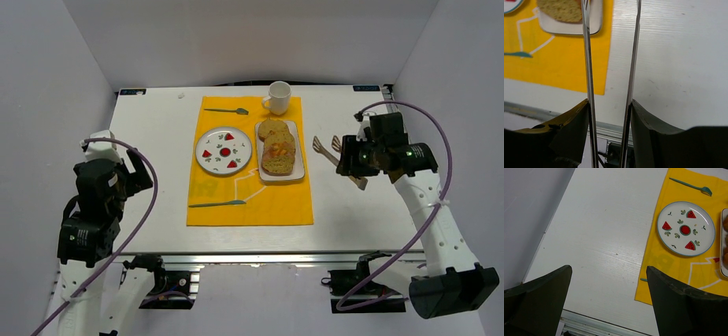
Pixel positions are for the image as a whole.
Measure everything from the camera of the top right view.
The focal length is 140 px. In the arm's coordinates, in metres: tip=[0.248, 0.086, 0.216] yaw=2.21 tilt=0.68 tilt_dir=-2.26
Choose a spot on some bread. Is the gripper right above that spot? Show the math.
Bread: at (561, 9)
Going straight down, the gripper lands at: (629, 74)
Offset right in the picture ≈ -0.144 m
Offset up in the picture ≈ 0.142 m
Picture right, in the arm's axes = (cos(yaw), sin(yaw)) = (cos(2.21), sin(2.21)) = (-0.597, 0.803)
Picture up, in the arm's axes = (-sin(yaw), cos(yaw)) = (-0.803, -0.597)
Move = offset right · picture right + offset up · picture up = -0.144 · (-0.597, 0.803) + 0.142 · (-0.803, -0.597) = (-0.028, -0.200) m
Goal = tip + move = (0.248, 0.086) + (-0.028, -0.200) = (0.220, -0.114) m
Length of the move = √((-0.028)² + (-0.200)²) = 0.202 m
Lined up (within 0.02 m)? 0.202 ≥ 0.02, so no
